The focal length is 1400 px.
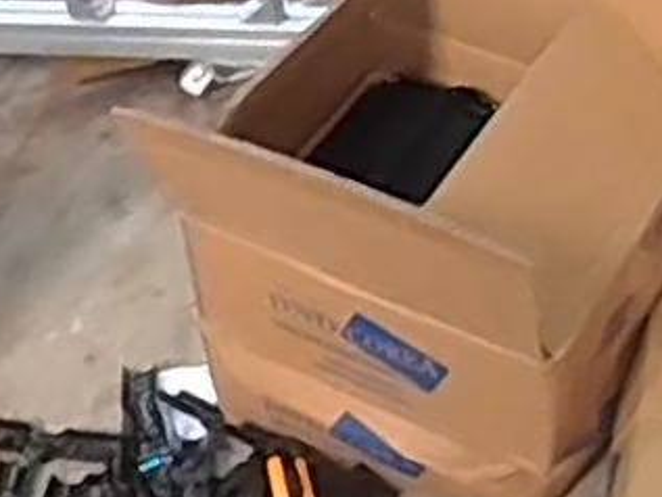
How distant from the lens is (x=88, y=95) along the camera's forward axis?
1569mm

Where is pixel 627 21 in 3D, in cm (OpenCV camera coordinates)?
(21.5, -16.5, 101.2)

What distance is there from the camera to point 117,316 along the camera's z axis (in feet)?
4.346

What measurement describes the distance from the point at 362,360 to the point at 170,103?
63.2 centimetres

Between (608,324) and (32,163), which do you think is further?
(32,163)

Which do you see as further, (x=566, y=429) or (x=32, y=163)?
(x=32, y=163)

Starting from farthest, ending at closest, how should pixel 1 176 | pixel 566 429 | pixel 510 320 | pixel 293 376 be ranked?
pixel 1 176 → pixel 293 376 → pixel 566 429 → pixel 510 320

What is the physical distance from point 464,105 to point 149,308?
14.70 inches

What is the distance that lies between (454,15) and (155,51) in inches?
17.63

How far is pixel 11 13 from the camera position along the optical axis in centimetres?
145.5

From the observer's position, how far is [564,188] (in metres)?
0.964

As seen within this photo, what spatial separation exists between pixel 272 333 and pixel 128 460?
0.700 feet

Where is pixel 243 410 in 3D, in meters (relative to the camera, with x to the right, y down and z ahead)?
(-0.074, 0.137, 1.188)

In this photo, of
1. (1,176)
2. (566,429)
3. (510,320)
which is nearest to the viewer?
(510,320)

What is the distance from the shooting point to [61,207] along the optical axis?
1.435 meters

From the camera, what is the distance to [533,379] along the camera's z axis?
0.929 meters

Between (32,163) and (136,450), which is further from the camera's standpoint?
(32,163)

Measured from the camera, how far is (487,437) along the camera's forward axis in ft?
3.290

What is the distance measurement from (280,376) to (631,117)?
33.5 cm

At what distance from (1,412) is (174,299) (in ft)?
0.621

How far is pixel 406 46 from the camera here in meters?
1.155

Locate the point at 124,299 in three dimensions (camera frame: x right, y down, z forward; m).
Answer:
(-0.196, 0.049, 1.340)

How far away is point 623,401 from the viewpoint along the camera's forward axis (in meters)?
1.080
